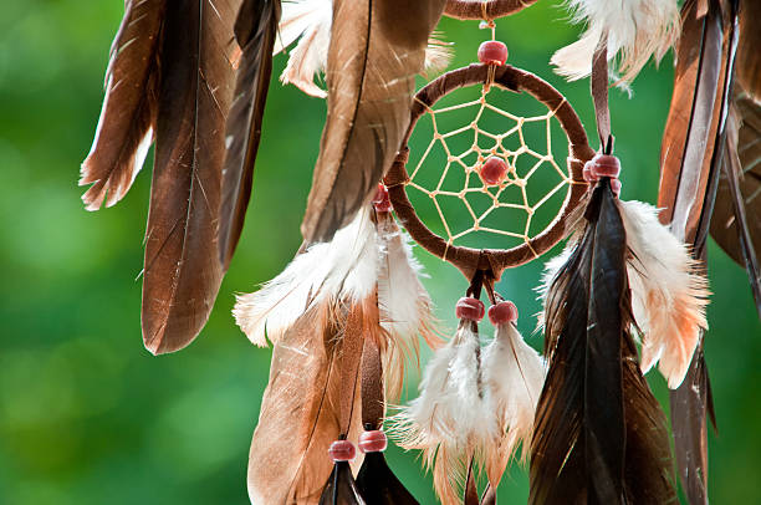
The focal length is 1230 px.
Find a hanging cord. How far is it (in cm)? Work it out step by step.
Position in the image: (602, 93)
Endpoints: (603, 31), (604, 153)
Apparent span = √((604 - 603)² + (153 - 31)²) = 122 px
Physical span ≈ 3.6 cm
Depth = focal length × physical span / apparent span = 1230 × 3.6 / 122 = 36.3 cm
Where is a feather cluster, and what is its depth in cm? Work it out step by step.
Position in the image: (350, 282)
Endpoints: (238, 297), (427, 292)
Apparent span = √((427 - 238)² + (297 - 292)²) = 189 px
Physical span ≈ 6.2 cm
Depth = focal length × physical span / apparent span = 1230 × 6.2 / 189 = 40.3 cm
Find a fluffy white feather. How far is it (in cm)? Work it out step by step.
Position in the image: (663, 291)
Endpoints: (645, 204), (680, 383)
Apparent span = √((680 - 645)² + (383 - 204)²) = 182 px
Physical span ≈ 5.4 cm
Depth = focal length × physical span / apparent span = 1230 × 5.4 / 182 = 36.5 cm
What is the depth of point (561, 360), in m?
0.358
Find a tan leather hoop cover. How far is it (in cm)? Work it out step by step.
Position in the image: (573, 190)
Endpoints: (459, 268), (529, 74)
Apparent span = √((529 - 459)² + (268 - 74)²) = 206 px
Physical span ≈ 6.8 cm
Depth = focal length × physical span / apparent span = 1230 × 6.8 / 206 = 40.6 cm
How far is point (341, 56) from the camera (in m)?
0.333
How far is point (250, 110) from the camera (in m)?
0.327
